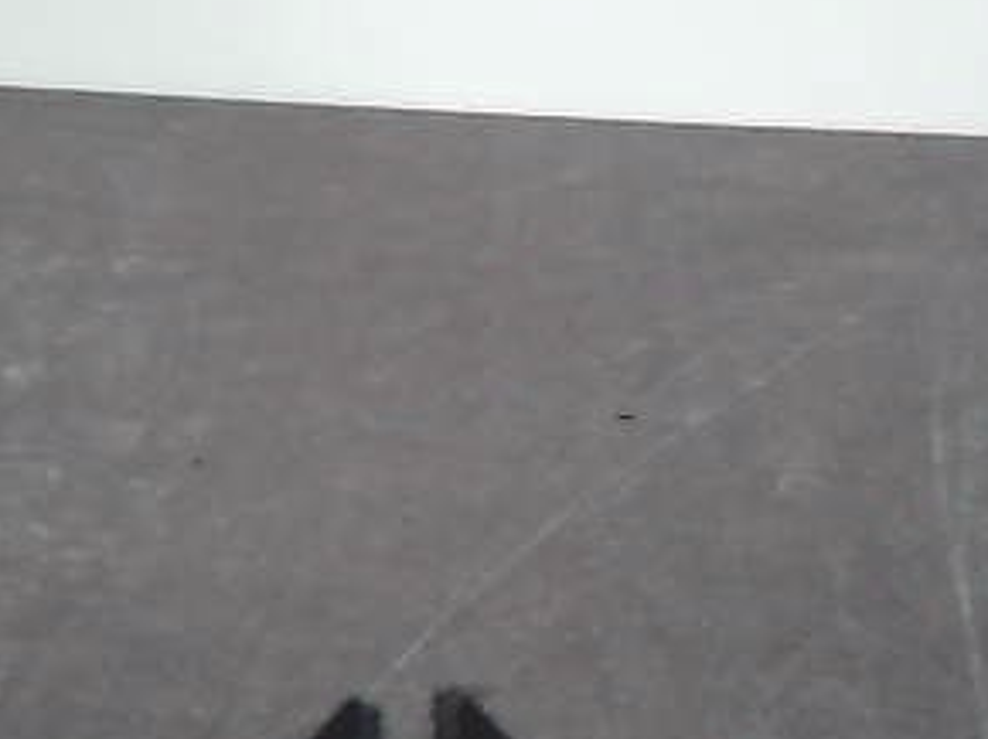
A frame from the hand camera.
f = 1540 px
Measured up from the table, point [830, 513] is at 0.000 m.
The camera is 0.228 m above the table.
